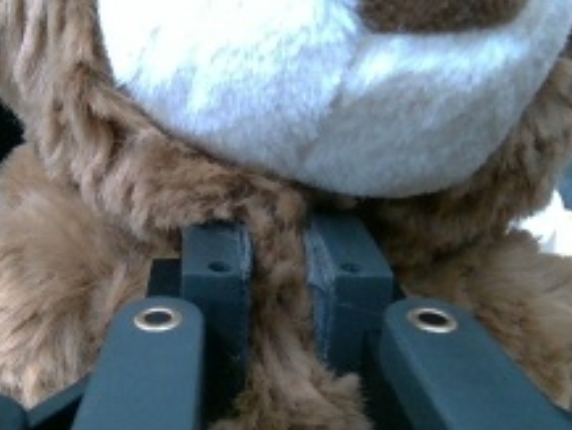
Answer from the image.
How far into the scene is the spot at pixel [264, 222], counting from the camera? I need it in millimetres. around 94 mm
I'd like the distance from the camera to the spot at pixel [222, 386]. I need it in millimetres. around 82 mm
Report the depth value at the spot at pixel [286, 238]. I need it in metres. around 0.094 m
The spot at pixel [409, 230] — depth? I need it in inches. around 4.3 in
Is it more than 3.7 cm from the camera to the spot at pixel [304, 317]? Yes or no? yes
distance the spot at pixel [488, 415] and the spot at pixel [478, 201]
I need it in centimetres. around 5.2 cm
